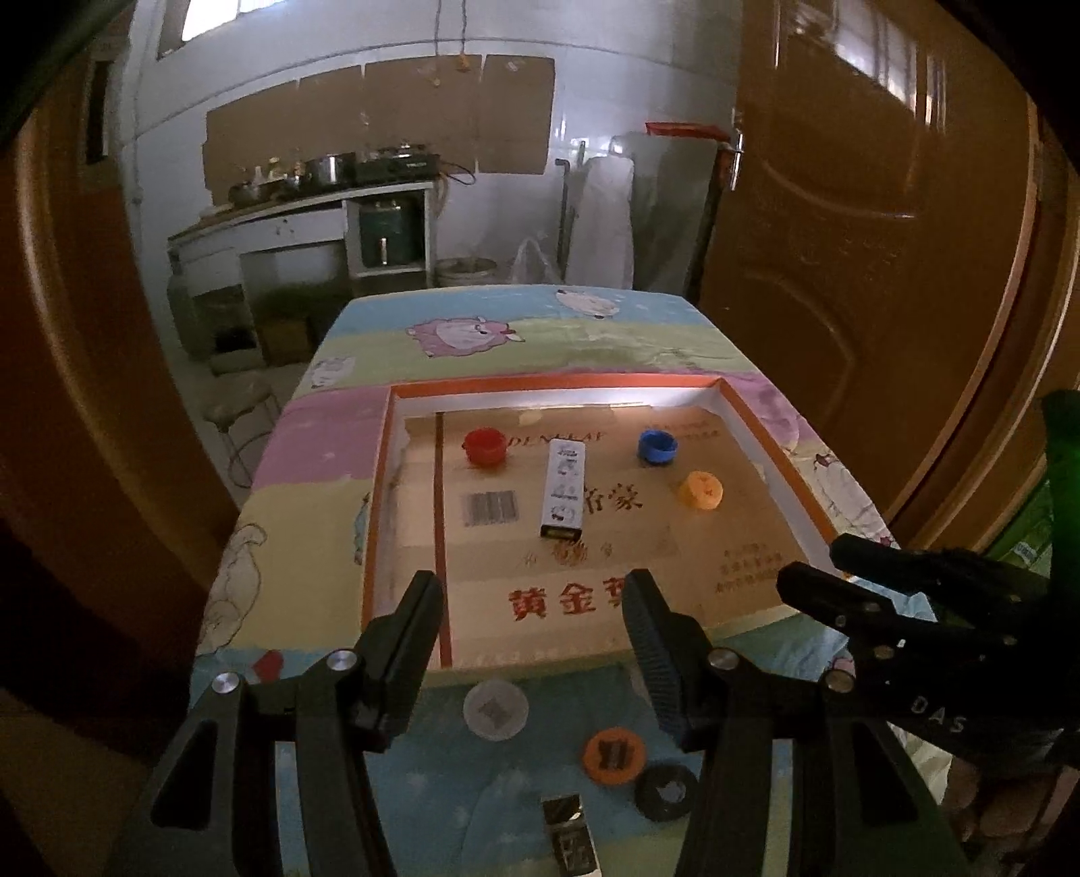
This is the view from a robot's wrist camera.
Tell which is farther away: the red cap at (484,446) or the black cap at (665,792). The red cap is further away.
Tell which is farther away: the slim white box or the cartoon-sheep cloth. The cartoon-sheep cloth is further away.
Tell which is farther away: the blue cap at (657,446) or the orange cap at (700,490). The blue cap is further away.
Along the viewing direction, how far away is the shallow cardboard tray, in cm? Somewhere near 26.2 cm.
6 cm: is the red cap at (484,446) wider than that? Nope.
